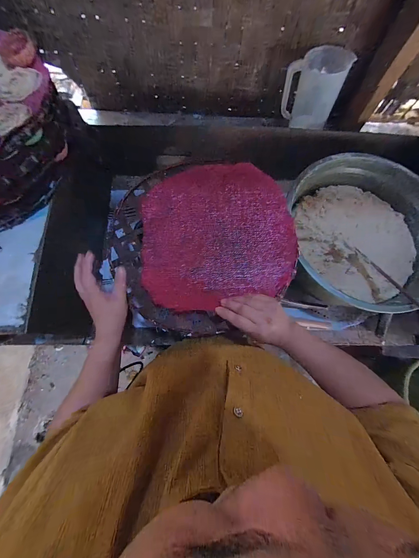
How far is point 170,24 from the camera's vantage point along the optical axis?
508mm

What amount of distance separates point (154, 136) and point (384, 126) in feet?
2.337

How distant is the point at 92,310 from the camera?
1.169 feet

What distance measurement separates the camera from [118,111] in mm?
702

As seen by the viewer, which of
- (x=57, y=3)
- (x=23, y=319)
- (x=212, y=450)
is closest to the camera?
(x=212, y=450)

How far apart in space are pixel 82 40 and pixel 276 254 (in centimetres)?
70.3

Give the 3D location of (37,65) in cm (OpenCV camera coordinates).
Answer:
(-31.7, -39.4, 41.0)

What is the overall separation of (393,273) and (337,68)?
0.519m

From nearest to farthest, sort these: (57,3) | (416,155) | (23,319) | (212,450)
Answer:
1. (212,450)
2. (23,319)
3. (57,3)
4. (416,155)

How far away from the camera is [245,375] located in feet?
0.988

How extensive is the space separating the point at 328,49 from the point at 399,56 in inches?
5.87

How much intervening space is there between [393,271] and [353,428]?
0.496 m

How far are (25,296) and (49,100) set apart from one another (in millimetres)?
343

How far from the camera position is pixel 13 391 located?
113.7 cm

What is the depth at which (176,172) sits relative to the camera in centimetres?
51.3

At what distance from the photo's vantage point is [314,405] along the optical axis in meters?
0.268

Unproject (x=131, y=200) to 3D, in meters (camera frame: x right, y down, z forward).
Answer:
(-0.168, -0.169, 0.478)

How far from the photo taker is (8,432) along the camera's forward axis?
112.3 cm

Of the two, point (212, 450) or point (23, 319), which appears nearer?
point (212, 450)

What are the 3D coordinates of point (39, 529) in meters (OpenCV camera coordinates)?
(-0.128, 0.188, 0.167)

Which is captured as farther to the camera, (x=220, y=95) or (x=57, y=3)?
(x=220, y=95)

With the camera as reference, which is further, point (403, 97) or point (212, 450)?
point (403, 97)

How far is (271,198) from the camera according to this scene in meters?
0.485
